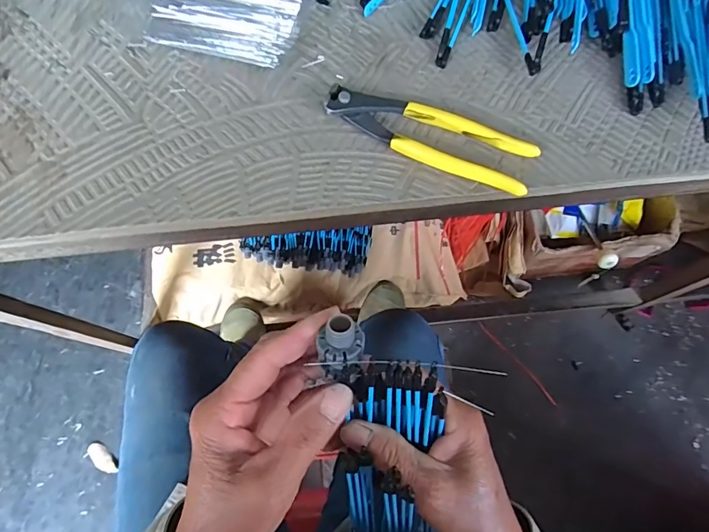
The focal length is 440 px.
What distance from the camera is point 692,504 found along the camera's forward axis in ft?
2.94

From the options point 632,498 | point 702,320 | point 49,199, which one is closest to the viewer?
point 49,199

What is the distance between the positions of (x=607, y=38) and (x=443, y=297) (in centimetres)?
62.0

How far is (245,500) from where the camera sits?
203 mm

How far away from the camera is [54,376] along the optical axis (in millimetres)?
1008

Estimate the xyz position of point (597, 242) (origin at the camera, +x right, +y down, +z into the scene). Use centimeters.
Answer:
(48.5, -4.7, 88.5)

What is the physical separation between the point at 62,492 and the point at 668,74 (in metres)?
1.23

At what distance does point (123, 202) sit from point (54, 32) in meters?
0.18

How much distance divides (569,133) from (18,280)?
1221 mm

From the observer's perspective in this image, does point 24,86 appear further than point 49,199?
Yes

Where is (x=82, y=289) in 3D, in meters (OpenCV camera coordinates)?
(-0.658, 0.057, 1.074)

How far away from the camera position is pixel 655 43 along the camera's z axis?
13.89 inches

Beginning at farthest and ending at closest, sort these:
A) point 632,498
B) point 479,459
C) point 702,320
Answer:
point 702,320
point 632,498
point 479,459

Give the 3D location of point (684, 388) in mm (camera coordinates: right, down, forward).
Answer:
(747, 276, 1005)

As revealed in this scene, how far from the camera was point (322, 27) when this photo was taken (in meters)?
0.39

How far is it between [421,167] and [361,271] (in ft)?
1.94

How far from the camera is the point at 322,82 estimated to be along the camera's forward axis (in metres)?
0.37

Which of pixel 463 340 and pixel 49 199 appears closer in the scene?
pixel 49 199

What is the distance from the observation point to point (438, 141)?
35.0cm

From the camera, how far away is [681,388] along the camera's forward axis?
100.5 centimetres

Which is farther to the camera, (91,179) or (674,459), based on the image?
(674,459)

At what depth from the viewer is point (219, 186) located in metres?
0.34

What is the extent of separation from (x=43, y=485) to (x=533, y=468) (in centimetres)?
104.1
